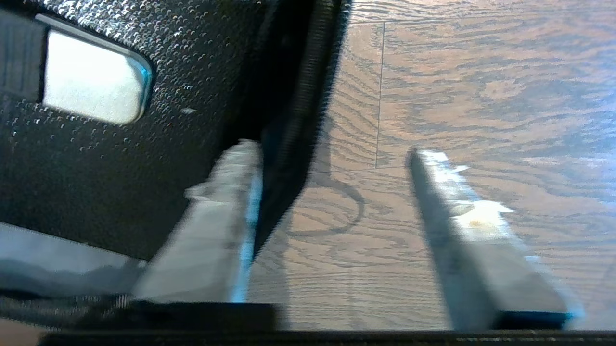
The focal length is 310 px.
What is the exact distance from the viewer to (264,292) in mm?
336

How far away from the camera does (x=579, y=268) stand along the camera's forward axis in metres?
0.35

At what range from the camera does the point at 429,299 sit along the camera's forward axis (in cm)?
35.4

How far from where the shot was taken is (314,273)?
32.3 centimetres

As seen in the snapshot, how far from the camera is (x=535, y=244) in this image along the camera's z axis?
328 millimetres

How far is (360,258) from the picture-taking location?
1.057 ft

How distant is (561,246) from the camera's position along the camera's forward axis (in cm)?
33.0

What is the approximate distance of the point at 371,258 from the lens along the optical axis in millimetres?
324
